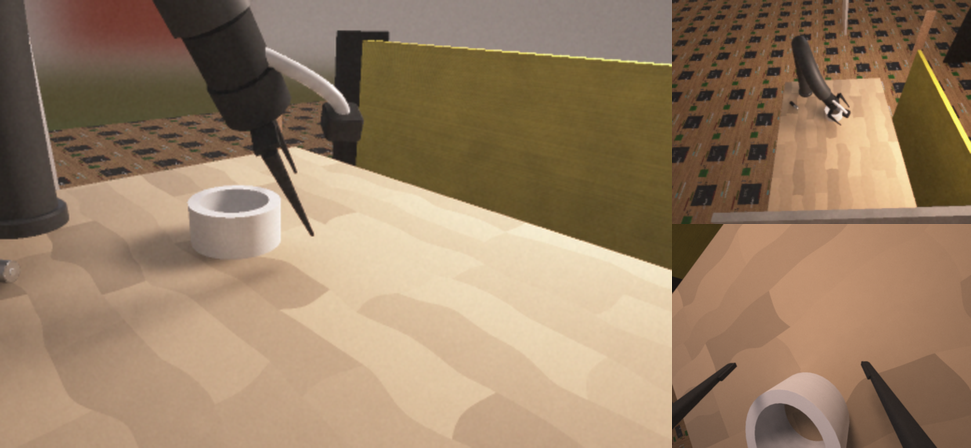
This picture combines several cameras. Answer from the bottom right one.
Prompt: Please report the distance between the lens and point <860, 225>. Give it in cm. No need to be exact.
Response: 12 cm, roughly.

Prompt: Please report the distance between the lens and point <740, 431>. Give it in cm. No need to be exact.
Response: 19 cm, roughly.

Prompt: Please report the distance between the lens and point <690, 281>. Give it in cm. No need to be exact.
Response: 23 cm, roughly.

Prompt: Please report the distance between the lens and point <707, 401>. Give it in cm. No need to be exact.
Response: 22 cm, roughly.

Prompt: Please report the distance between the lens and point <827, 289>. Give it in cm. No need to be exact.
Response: 14 cm, roughly.

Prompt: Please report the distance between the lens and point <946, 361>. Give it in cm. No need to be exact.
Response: 10 cm, roughly.

